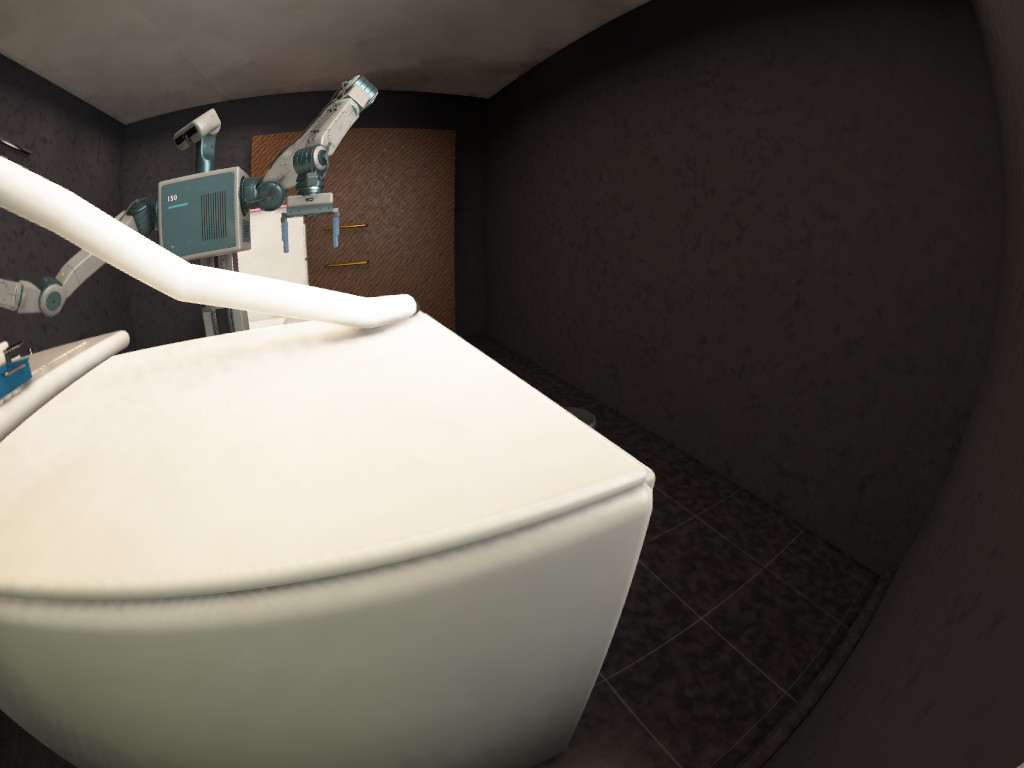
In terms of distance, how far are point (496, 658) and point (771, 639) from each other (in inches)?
45.31

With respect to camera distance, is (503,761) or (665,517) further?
(665,517)

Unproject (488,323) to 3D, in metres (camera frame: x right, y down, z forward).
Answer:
(-0.261, -0.672, 4.349)

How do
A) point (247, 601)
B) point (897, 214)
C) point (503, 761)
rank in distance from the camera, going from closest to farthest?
point (247, 601), point (503, 761), point (897, 214)

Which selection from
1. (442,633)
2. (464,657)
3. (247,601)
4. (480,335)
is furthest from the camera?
(480,335)

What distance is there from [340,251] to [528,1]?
8.646ft

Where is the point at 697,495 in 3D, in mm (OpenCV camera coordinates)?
(874, 526, 1671)

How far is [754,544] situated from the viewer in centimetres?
132.2

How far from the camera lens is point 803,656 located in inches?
31.22

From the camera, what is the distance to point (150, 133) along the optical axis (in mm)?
2069

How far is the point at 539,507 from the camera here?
0.307m

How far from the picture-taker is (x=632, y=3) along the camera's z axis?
1520 millimetres

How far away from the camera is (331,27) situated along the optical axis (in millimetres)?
1688

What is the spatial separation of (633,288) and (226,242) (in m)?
2.077

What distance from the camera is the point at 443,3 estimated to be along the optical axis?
1616 mm

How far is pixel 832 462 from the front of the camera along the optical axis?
124.7cm

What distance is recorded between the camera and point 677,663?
88.5cm

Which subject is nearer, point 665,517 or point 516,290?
point 665,517

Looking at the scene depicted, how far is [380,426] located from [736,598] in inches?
52.70

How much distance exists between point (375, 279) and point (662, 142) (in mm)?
2781

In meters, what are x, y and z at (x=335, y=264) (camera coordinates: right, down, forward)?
(-1.613, -1.092, 3.251)

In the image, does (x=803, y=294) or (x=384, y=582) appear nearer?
(x=384, y=582)

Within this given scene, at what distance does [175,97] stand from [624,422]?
15.096ft
